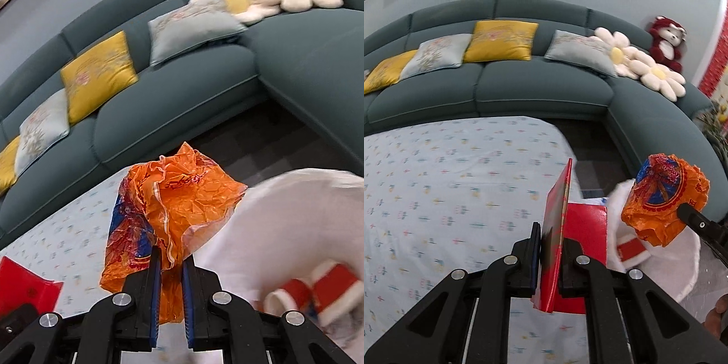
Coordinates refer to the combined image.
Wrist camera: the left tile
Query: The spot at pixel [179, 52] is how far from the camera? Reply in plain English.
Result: Relative to the camera, the spot at pixel [179, 52] sits at a depth of 89.6 centimeters.
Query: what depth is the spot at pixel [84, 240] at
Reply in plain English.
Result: Measured from the camera, the spot at pixel [84, 240] is 39.2 centimeters away.
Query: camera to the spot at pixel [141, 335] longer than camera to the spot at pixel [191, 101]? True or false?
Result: False.
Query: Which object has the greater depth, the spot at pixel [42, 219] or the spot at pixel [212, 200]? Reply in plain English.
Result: Of the spot at pixel [42, 219] and the spot at pixel [212, 200], the one with the larger depth is the spot at pixel [42, 219].
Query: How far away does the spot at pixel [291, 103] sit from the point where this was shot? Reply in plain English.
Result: The spot at pixel [291, 103] has a depth from the camera of 61.9 centimeters.
